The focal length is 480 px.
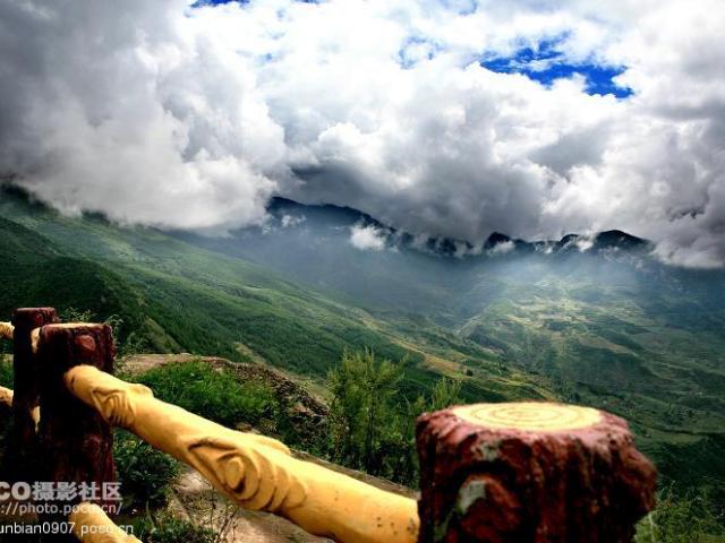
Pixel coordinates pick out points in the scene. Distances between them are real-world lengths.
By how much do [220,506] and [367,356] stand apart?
9982mm

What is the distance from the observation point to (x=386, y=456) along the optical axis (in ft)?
47.9

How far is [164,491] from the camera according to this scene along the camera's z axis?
546 centimetres

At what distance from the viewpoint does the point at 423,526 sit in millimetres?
1423

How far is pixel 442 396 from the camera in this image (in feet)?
53.5

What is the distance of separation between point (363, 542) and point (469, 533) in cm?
50

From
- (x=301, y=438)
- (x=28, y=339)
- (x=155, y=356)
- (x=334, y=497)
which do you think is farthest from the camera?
(x=155, y=356)

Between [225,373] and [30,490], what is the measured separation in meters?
7.31

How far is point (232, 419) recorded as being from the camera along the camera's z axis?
9508 mm

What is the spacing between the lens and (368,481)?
8.53 meters

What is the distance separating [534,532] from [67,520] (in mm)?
3320

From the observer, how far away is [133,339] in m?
9.08

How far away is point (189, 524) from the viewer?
4655mm

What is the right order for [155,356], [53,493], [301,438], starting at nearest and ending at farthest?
1. [53,493]
2. [301,438]
3. [155,356]

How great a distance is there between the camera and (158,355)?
14733 millimetres

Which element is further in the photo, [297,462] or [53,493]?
[53,493]

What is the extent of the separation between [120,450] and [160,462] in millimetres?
471

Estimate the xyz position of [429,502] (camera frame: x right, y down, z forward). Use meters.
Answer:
(0.20, 0.68, 1.39)

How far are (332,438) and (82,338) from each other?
10.4 metres

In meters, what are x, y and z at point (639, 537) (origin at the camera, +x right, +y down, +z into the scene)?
(2.79, 2.70, 4.85)

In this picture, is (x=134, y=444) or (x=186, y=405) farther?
(x=186, y=405)

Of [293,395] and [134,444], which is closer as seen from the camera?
[134,444]

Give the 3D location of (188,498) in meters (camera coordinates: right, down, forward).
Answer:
(-2.19, 2.86, 5.93)
